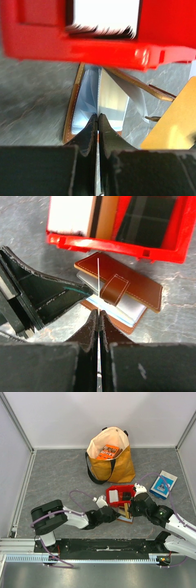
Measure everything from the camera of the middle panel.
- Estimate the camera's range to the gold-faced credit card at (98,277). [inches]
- About 7.1 in.
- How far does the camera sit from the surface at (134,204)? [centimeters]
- I'd estimate 21.1 cm.
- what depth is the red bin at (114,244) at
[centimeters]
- That's 15.5 cm.
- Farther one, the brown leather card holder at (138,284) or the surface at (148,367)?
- That's the brown leather card holder at (138,284).
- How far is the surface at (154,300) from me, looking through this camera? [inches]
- I'd say 7.1 in.
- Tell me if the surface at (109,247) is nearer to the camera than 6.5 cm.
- no
